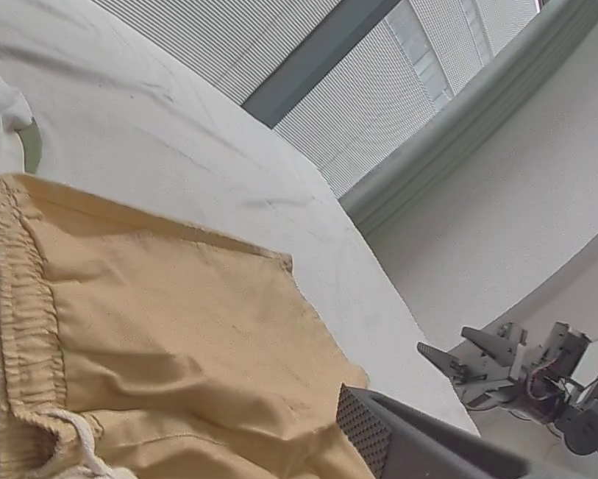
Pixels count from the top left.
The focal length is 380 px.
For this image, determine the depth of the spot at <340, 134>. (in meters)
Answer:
1.772
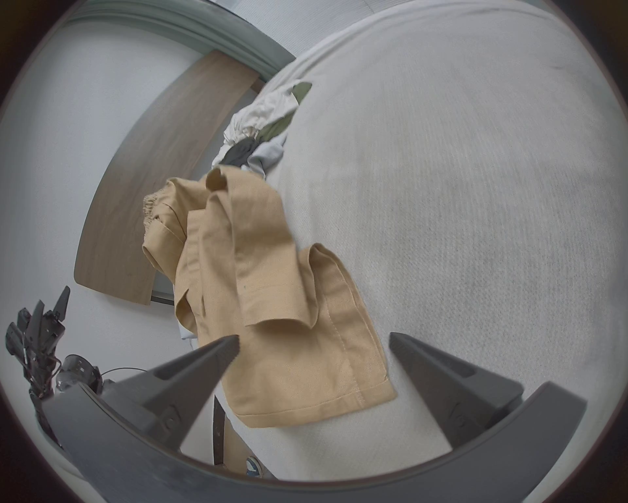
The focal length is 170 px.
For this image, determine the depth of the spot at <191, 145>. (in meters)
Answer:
0.618
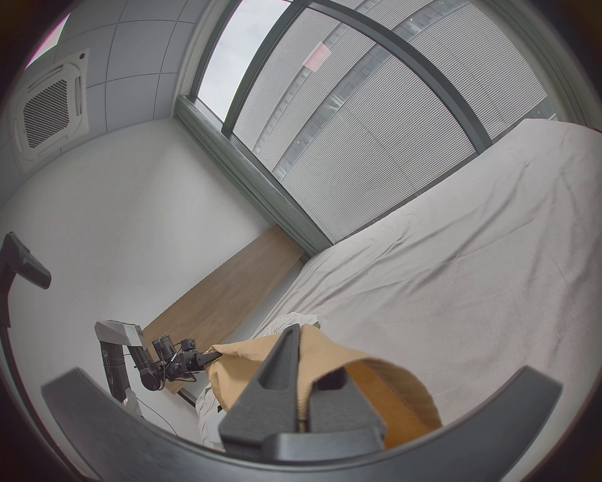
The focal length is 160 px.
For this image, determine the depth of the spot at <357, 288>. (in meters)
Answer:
0.578
